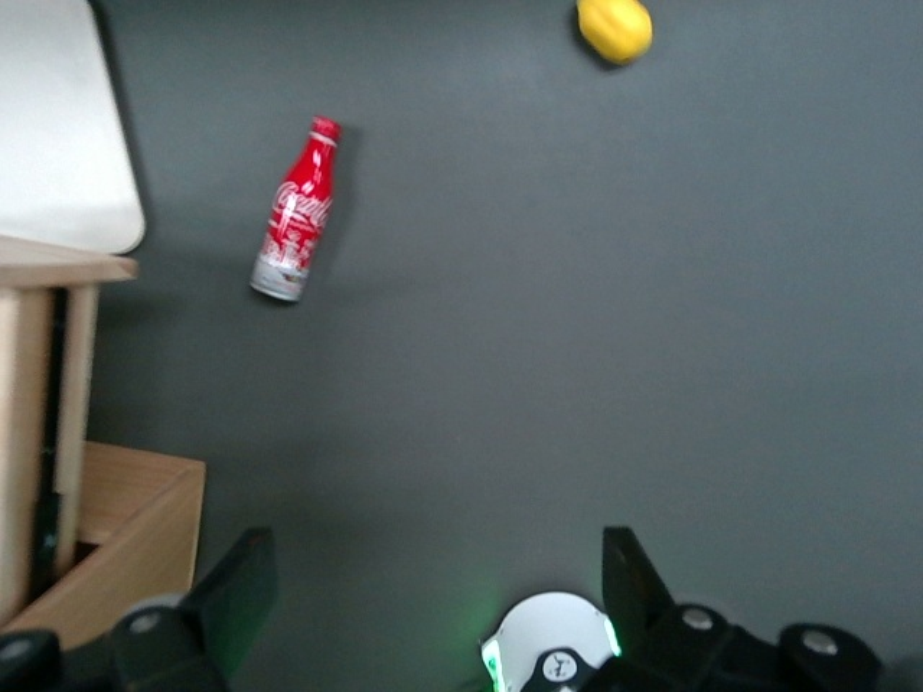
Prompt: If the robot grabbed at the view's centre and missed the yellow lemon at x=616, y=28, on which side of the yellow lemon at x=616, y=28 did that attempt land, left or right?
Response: left

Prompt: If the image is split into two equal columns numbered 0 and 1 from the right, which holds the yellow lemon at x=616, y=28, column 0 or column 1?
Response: column 0

